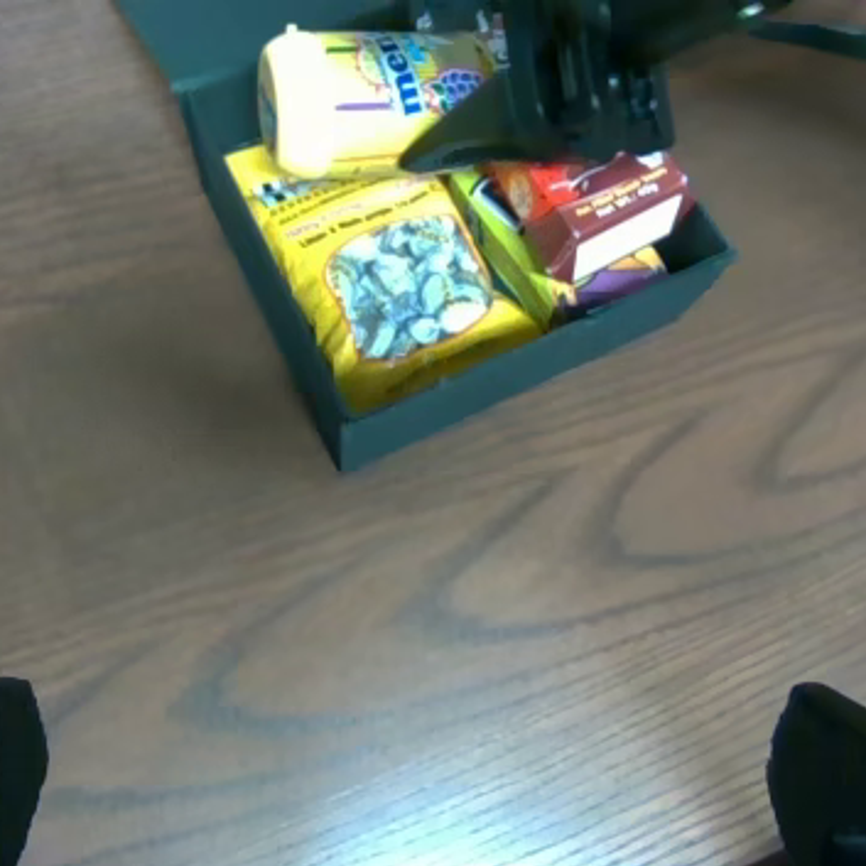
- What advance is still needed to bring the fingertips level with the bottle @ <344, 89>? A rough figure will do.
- about 0.33 m
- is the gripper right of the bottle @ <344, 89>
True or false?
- true
